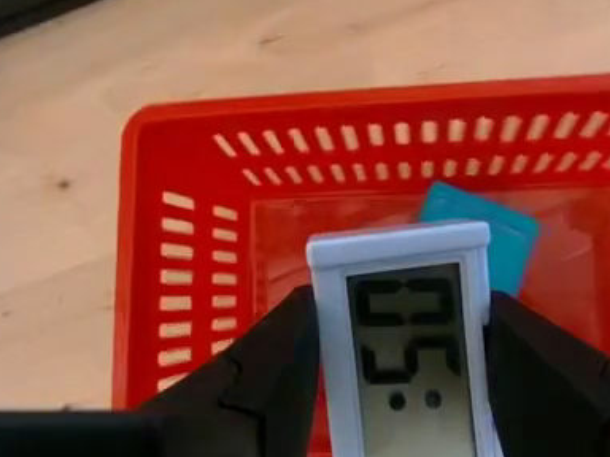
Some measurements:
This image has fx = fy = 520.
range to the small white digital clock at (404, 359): 3.8 inches
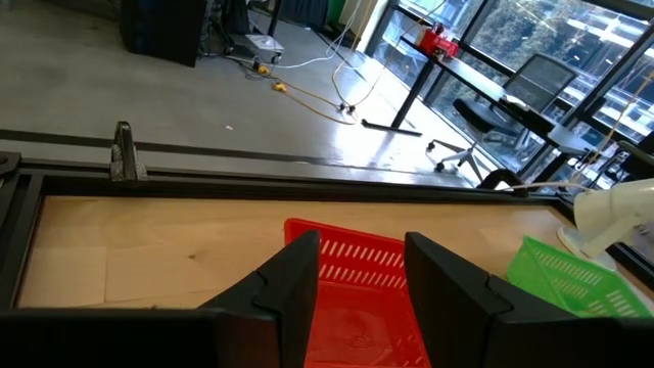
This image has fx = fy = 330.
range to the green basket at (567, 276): 16.7 inches
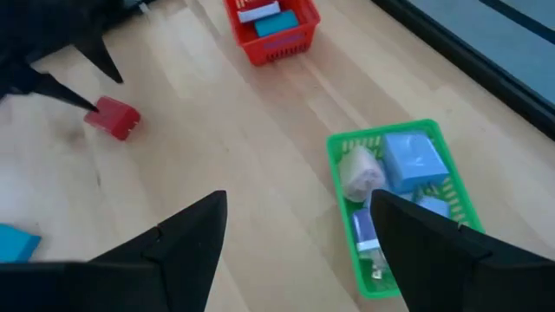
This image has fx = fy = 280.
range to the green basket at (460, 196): 10.0 inches
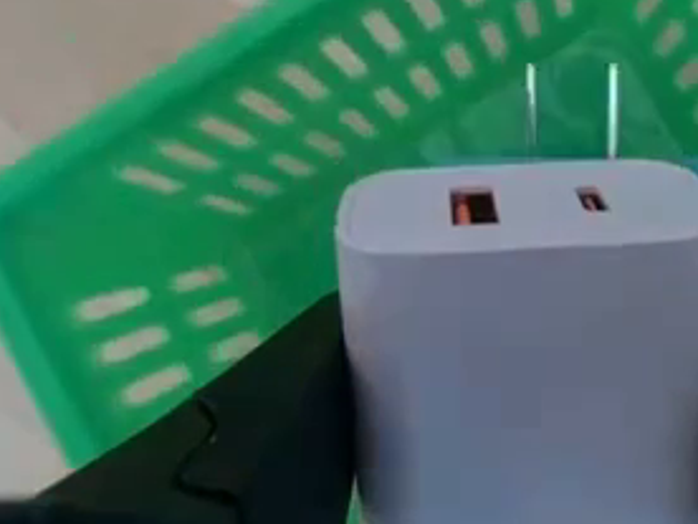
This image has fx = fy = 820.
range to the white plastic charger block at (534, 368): 3.2 inches
